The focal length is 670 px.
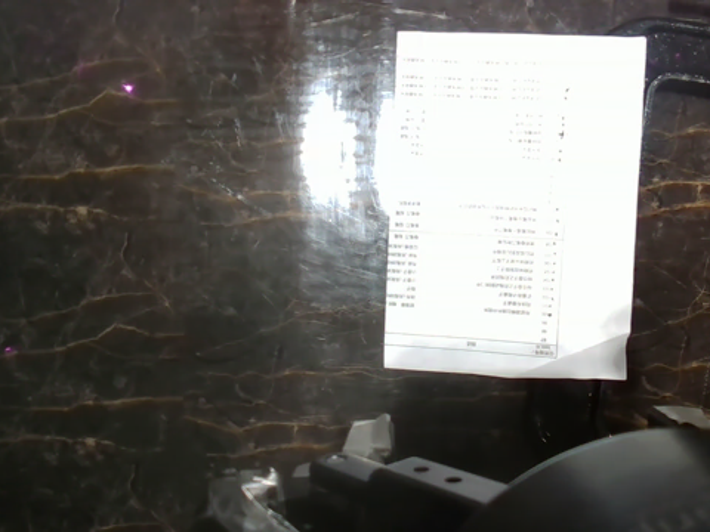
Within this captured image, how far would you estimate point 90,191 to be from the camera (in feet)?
1.428

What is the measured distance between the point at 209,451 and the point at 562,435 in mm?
223

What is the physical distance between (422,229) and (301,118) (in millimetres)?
103

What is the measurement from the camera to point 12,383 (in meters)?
0.440

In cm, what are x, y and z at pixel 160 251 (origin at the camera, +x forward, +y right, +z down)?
(43.3, -12.2, -0.9)

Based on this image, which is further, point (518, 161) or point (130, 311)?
point (130, 311)

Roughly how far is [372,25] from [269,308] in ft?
0.617

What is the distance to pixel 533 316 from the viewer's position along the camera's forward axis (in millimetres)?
409

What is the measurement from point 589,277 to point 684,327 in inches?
2.76

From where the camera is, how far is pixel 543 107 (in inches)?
16.00

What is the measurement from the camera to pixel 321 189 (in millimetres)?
425

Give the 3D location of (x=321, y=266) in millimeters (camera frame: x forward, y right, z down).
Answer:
(425, -21, 0)

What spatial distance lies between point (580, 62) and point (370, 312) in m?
0.201

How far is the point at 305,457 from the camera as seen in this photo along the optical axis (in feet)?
1.400

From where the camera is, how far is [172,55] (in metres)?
0.430

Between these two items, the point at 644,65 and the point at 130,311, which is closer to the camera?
the point at 644,65

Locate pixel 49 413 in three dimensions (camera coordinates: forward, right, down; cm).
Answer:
(43.9, -19.2, 9.3)

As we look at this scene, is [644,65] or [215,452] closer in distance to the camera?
[644,65]

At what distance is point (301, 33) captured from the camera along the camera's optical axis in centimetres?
42.4

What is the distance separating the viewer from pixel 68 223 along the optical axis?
43.7 cm
